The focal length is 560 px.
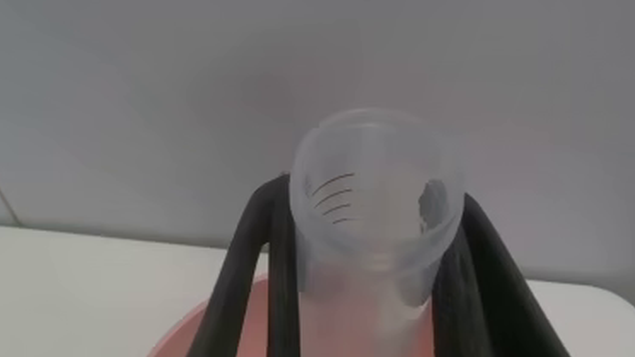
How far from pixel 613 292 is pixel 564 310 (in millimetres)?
41

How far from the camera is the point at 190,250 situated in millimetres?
336

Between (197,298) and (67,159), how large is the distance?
10.5 centimetres

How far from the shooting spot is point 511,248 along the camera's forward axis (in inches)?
12.24

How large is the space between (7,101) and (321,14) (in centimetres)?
17.0

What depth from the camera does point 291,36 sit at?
23.7cm

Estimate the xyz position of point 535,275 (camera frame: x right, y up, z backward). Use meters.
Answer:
(0.129, -0.058, -0.325)

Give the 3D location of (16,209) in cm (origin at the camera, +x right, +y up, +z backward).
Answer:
(-18.8, -1.9, -34.3)

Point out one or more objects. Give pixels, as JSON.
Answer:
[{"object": "tube", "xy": [361, 294]}]

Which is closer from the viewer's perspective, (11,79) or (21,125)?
(11,79)

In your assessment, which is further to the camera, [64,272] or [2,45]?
[64,272]

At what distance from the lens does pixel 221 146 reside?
0.934 ft

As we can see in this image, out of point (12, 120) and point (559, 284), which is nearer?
point (12, 120)

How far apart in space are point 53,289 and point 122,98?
0.417 feet

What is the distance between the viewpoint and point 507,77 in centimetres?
23.8

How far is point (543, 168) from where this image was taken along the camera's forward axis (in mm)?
270

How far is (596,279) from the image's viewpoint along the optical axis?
1.052ft

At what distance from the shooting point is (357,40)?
23.4cm
